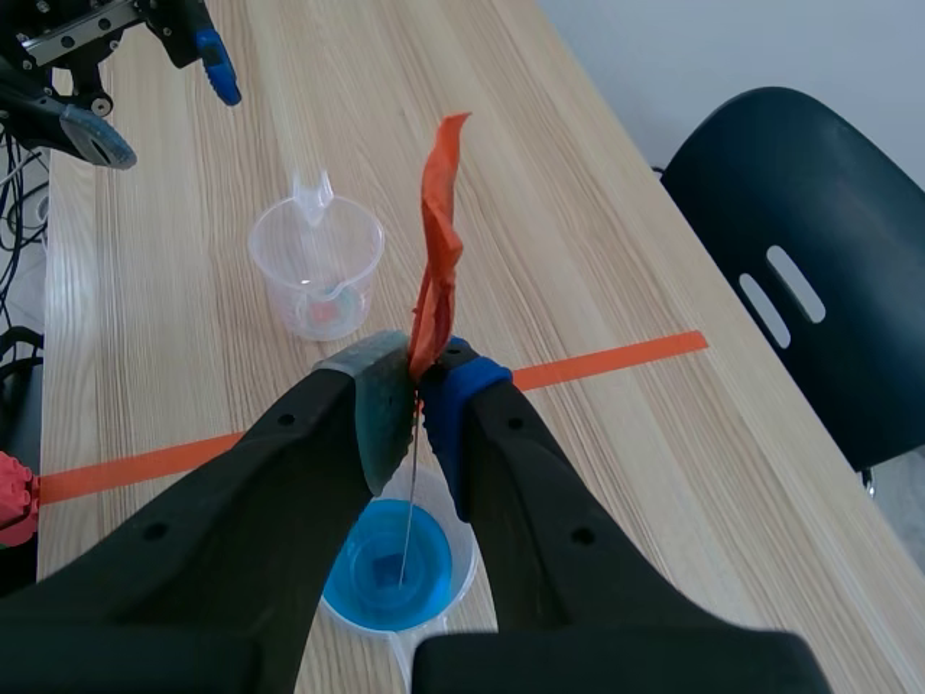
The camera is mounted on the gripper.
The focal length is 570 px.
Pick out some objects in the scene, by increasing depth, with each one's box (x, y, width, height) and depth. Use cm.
- clear plastic cup: [321, 460, 156, 231], 34.9 cm
- red plastic part: [0, 453, 39, 94], 35.1 cm
- orange tape strip: [40, 331, 667, 174], 37.2 cm
- clear plastic cup: [249, 172, 135, 169], 48.3 cm
- dark green chair: [662, 88, 263, 392], 63.0 cm

